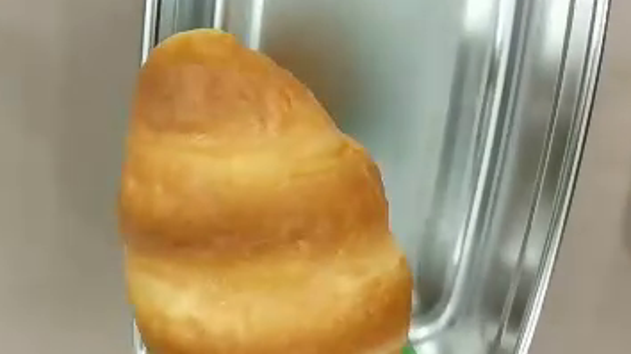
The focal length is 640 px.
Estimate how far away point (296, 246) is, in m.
0.10
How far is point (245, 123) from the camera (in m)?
0.10
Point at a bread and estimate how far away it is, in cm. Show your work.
Location: (268, 271)
Endpoints: (137, 319), (402, 255)
Apparent size = √((402 − 137)² + (319 − 255)²) = 273 px
True size ≈ 4.5 cm
Depth = focal length × true size / apparent size = 640 × 4.5 / 273 = 10.5 cm
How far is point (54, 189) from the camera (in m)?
0.24
